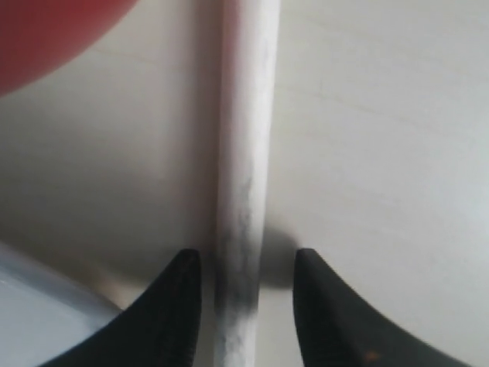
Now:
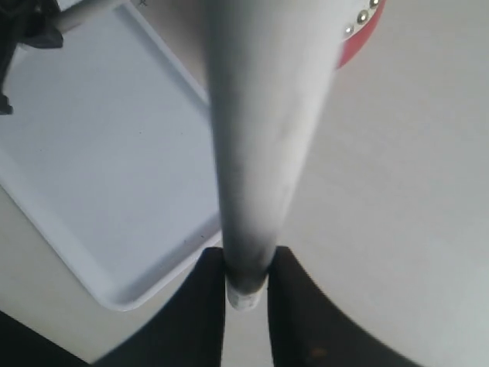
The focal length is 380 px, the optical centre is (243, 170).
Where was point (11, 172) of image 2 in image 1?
out of view
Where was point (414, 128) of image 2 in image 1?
[487, 70]
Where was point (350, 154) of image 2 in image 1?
[312, 196]
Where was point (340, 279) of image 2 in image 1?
out of view
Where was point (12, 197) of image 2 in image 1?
out of view
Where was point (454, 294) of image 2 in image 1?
out of view
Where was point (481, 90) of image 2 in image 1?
out of view
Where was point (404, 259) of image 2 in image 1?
out of view
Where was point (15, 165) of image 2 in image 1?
out of view
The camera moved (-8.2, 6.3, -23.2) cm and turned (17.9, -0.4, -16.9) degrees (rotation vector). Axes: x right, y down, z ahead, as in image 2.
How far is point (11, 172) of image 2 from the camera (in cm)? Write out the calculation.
In image 1: out of view, so can't triangulate
Depth ≈ 35.7 cm
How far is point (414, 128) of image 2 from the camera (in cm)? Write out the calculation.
In image 1: (487, 70)
Lens distortion: small
Corrected for the turn = (487, 70) rotated by (-17.9, 0.4, 16.9) degrees = (491, 264)
Parallax in y = 264 - 128 = 136 px
Pixels from centre = 264 - 170 = 94 px
Depth = (focal length × move down - pixels from centre × move ahead) / parallax = (380 × 6.3 - 94 × (-23.2)) / 136 = (2394 - (-2180.8)) / 136 = 4574.8 / 136 = 33.6 cm
